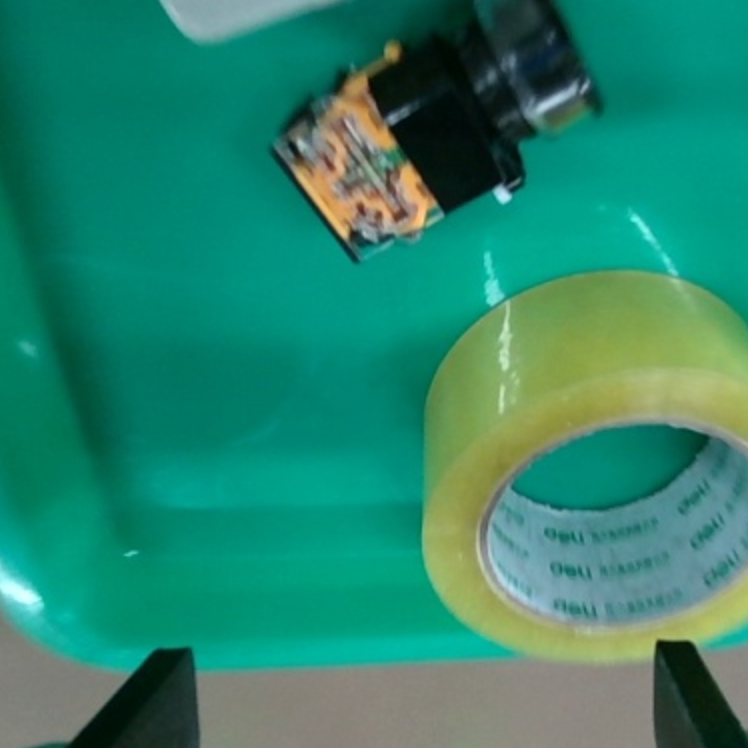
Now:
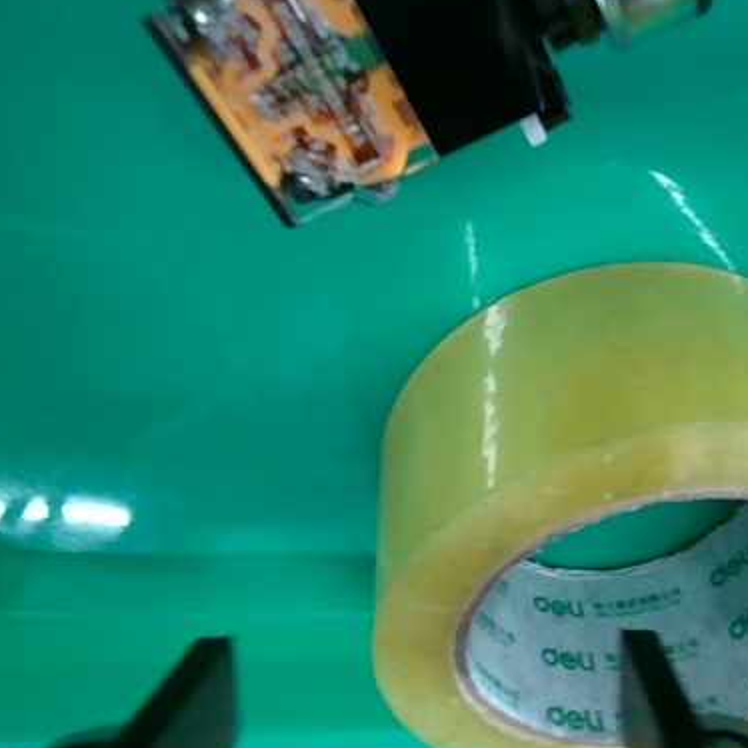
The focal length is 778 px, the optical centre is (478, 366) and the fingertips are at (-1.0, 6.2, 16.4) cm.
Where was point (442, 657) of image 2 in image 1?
[470, 552]
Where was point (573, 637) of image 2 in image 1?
[574, 555]
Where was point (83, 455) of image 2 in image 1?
[217, 432]
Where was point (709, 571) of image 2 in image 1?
[677, 503]
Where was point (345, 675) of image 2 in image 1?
[408, 597]
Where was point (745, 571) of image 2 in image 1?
[702, 499]
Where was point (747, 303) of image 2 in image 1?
[668, 293]
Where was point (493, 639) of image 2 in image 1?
[511, 552]
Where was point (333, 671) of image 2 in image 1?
[399, 594]
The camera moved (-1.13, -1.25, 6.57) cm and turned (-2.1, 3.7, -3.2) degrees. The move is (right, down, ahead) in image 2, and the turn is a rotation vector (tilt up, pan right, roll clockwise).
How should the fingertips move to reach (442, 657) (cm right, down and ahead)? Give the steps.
In image 1: (470, 552)
Lens distortion: small
With the camera's turn undone = (470, 552) rotated by (2.1, -3.7, 3.2) degrees = (410, 521)
Disparity in y = 521 - 657 = -136 px
Pixels from centre = 521 - 366 = 155 px
Depth = (focal length * move down - pixels from centre * move ahead) / disparity = (778 * (-1.25) - 155 * 6.57) / (-136) = (-972.5 - 1018.35) / (-136) = -1990.85 / (-136) = 14.6 cm
Right of the camera = (x - centre x) * depth / focal length = (442 - 478) * 14.6 / 778 = -0.7 cm
Down from the camera = (y - centre y) * depth / focal length = (657 - 366) * 14.6 / 778 = 5.5 cm
From the fingertips = (right, down, depth) - fingertips = (-0.7, 5.5, 14.6) - (-1.0, 6.2, 16.4) = (0.3, -0.7, -1.8) cm
If I closed now, would that point be between the fingertips? yes
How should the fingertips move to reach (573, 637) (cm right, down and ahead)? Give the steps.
In image 1: (574, 555)
Lens distortion: small
With the camera's turn undone = (574, 555) rotated by (2.1, -3.7, 3.2) degrees = (513, 528)
Disparity in y = 528 - 637 = -109 px
Pixels from centre = 528 - 366 = 162 px
Depth = (focal length * move down - pixels from centre * move ahead) / disparity = (778 * (-1.25) - 162 * 6.57) / (-109) = (-972.5 - 1064.34) / (-109) = -2036.84 / (-109) = 18.7 cm
Right of the camera = (x - centre x) * depth / focal length = (573 - 478) * 18.7 / 778 = 2.3 cm
Down from the camera = (y - centre y) * depth / focal length = (637 - 366) * 18.7 / 778 = 6.5 cm
From the fingertips = (right, down, depth) - fingertips = (2.3, 6.5, 18.7) - (-1.0, 6.2, 16.4) = (3.3, 0.3, 2.3) cm
If I closed now, would that point be between the fingertips? no
